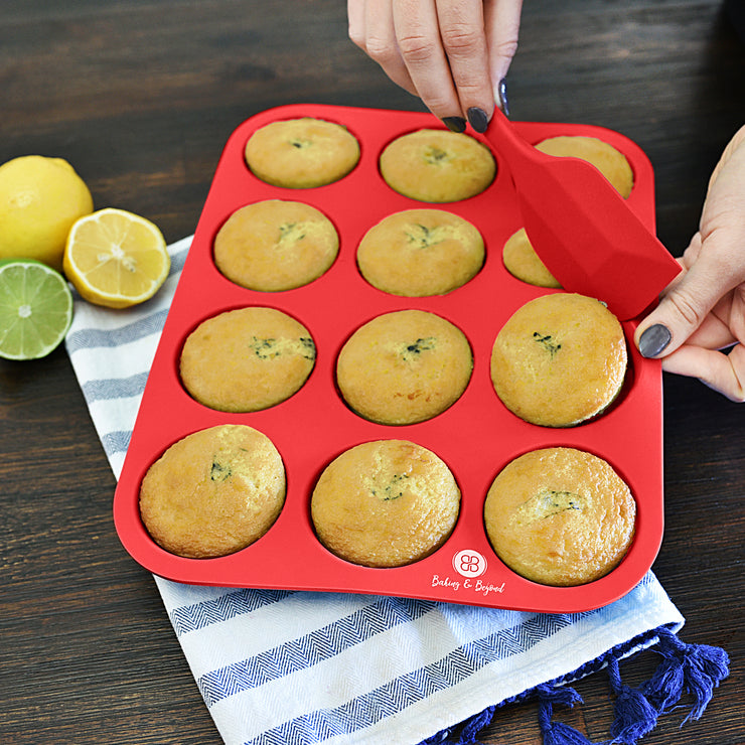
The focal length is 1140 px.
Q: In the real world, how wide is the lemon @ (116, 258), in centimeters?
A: 6.1 centimeters
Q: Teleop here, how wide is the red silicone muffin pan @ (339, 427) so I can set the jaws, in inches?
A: 10.1 inches
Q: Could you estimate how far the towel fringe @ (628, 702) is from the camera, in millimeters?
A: 507 millimeters
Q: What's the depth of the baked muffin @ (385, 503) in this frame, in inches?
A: 21.1 inches
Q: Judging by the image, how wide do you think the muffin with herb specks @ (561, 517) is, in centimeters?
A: 7.0 centimeters
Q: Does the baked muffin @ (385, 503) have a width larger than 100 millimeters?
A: no
